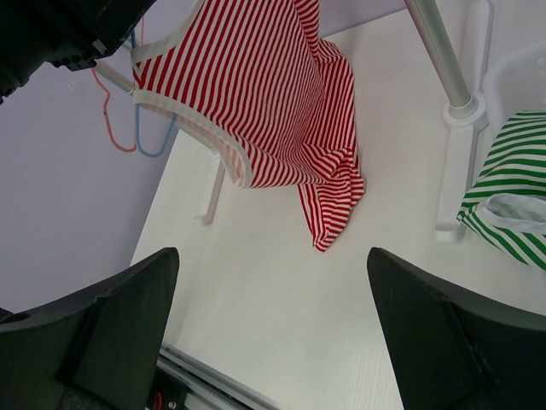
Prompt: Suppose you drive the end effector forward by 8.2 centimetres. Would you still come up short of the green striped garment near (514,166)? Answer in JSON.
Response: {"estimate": true}

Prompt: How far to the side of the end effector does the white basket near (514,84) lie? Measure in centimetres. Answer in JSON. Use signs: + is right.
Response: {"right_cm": 26.1}

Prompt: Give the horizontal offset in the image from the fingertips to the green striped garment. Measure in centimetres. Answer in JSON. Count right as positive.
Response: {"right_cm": 21.0}

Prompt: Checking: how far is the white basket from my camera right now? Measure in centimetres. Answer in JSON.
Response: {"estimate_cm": 35.8}

